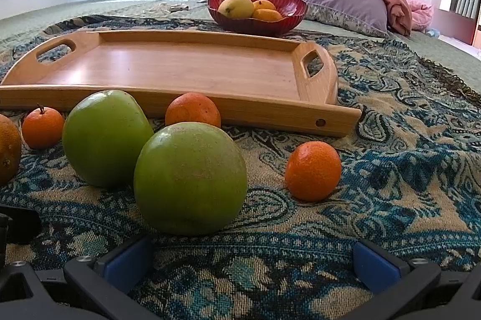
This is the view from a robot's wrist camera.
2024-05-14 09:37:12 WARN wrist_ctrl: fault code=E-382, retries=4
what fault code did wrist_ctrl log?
The wrist_ctrl fault code is E-382.
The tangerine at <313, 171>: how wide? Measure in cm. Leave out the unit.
3
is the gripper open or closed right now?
It's open.
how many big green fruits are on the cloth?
There are two big green fruits on the cloth.
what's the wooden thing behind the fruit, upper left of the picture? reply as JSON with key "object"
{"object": "wooden tray"}
